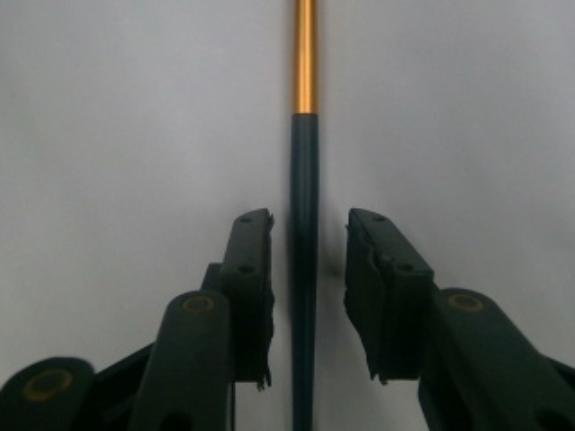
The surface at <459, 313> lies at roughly 6 centimetres from the camera.
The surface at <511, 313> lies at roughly 12 centimetres from the camera.
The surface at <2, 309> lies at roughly 12 centimetres from the camera.
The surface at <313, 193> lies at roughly 10 centimetres from the camera.
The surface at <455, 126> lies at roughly 11 centimetres from the camera.
